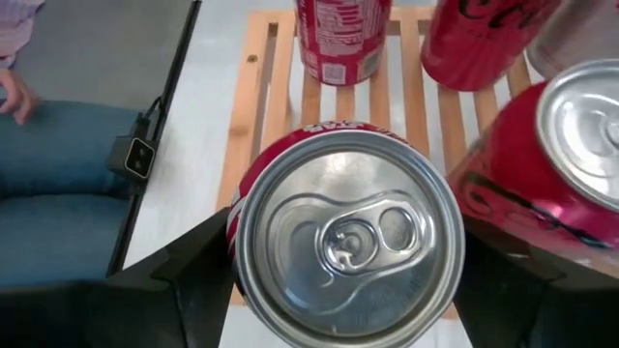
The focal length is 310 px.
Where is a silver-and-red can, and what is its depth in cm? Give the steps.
Pixel: (346, 232)
Endpoints: (227, 234), (462, 234)
Size in the image = 462 - 227 = 235 px
Real size ≈ 6.1 cm
Distance from the camera = focal length * real size / size in the image = 310 * 6.1 / 235 = 8.0 cm
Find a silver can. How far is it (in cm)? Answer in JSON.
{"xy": [576, 39], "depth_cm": 20.2}
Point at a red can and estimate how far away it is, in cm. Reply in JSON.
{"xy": [482, 29], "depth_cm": 18.4}
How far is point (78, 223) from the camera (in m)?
0.47
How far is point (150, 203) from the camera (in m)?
0.40
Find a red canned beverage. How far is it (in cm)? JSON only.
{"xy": [340, 24], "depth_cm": 18.9}
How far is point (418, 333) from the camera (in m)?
0.08
